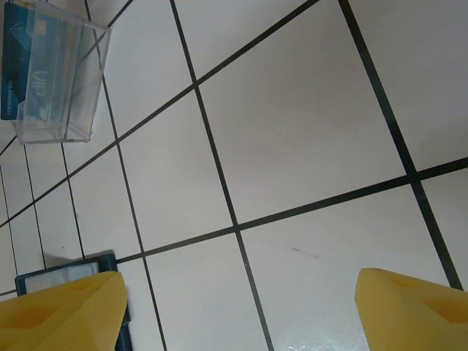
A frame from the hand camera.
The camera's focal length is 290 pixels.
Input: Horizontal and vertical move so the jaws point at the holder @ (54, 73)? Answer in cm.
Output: Left 15.7 cm and up 4.3 cm
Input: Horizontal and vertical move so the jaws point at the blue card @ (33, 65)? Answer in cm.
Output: Left 16.4 cm and up 5.1 cm
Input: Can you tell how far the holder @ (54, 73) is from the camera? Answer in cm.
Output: 24.6 cm
